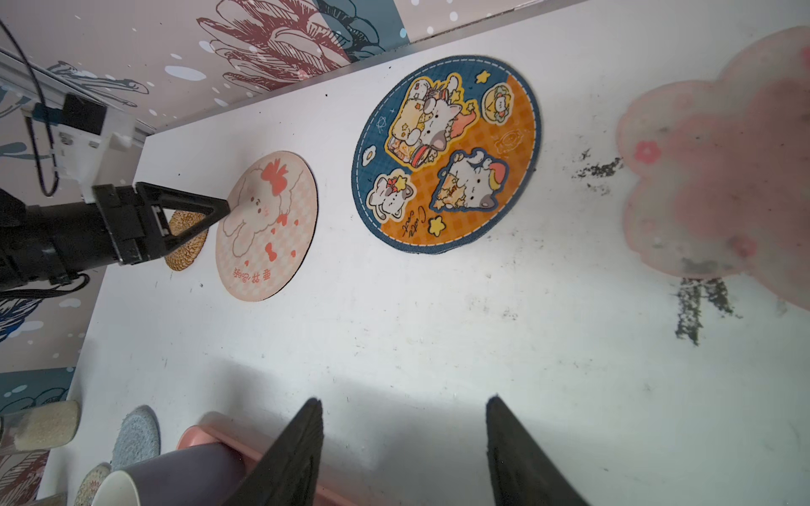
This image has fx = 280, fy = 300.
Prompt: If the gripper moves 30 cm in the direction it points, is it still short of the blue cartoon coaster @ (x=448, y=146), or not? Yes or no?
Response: No.

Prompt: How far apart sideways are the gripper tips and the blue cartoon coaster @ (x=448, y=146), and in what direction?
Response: 4.0 cm right, approximately.

